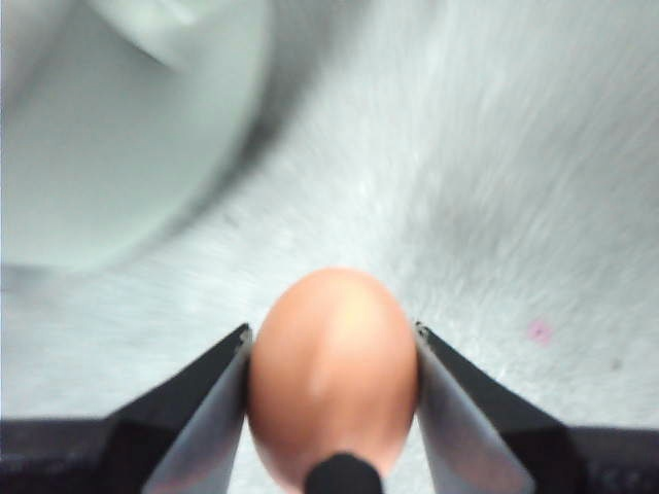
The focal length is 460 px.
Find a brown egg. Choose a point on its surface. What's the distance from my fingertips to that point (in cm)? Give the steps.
Where the fingertips would meet: at (337, 335), depth ≈ 13.4 cm
Brown egg: at (333, 362), depth ≈ 9.7 cm
Forward = object depth - fingertip depth = 9.7 - 13.4 = -3.7 cm
Right of the fingertips ≈ -0.1 cm
Down from the fingertips ≈ -0.1 cm
Straight-line distance = √(forward² + right² + down²) = √((-3.7)² + (-0.1)² + (-0.1)²) = 3.7 cm
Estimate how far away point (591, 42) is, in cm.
21.7
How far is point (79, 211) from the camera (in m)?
0.155
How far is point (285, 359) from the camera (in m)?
0.101
